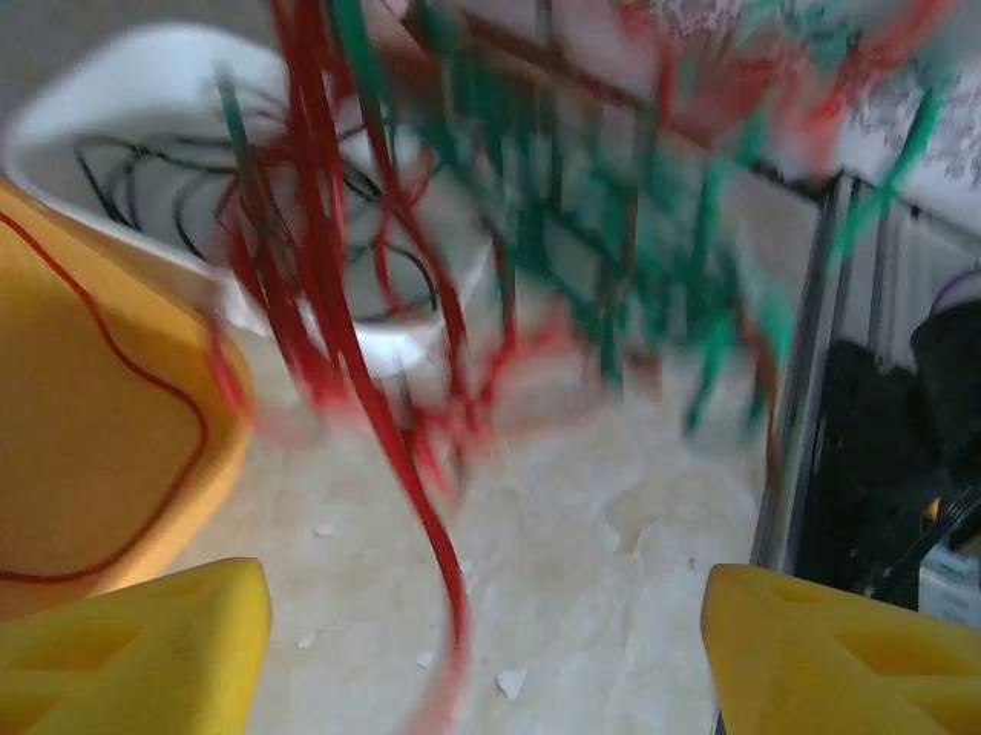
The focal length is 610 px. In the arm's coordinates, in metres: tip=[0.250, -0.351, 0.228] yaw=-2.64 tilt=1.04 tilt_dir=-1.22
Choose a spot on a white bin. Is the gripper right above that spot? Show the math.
White bin: at (92, 92)
Going straight down, the gripper lands at: (370, 696)
Error right in the image ≈ -0.189 m
Error up in the image ≈ 0.288 m
Image right, in the arm's axes = (cos(yaw), sin(yaw)) = (cos(-2.64), sin(-2.64)) = (-0.877, -0.481)
Image up, in the arm's axes = (-sin(yaw), cos(yaw)) = (0.481, -0.877)
Move = error right * image right + error up * image up = -0.189 * (-0.877, -0.481) + 0.288 * (0.481, -0.877) = (0.304, -0.162) m
Goal = tip + move = (0.250, -0.351) + (0.304, -0.162) = (0.554, -0.513) m
Length of the move = sqrt(0.304^2 + (-0.162)^2) = 0.344 m
Lined up (within 0.02 m)? 0.344 >= 0.02, so no
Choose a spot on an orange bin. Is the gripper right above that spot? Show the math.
Orange bin: at (62, 383)
Going straight down, the gripper lands at: (370, 696)
Error right in the image ≈ -0.168 m
Error up in the image ≈ 0.134 m
Image right, in the arm's axes = (cos(yaw), sin(yaw)) = (cos(-2.64), sin(-2.64)) = (-0.877, -0.481)
Image up, in the arm's axes = (-sin(yaw), cos(yaw)) = (0.481, -0.877)
Move = error right * image right + error up * image up = -0.168 * (-0.877, -0.481) + 0.134 * (0.481, -0.877) = (0.212, -0.037) m
Goal = tip + move = (0.250, -0.351) + (0.212, -0.037) = (0.462, -0.388) m
Length of the move = sqrt(0.212^2 + (-0.037)^2) = 0.215 m
Lined up (within 0.02 m)? 0.215 >= 0.02, so no
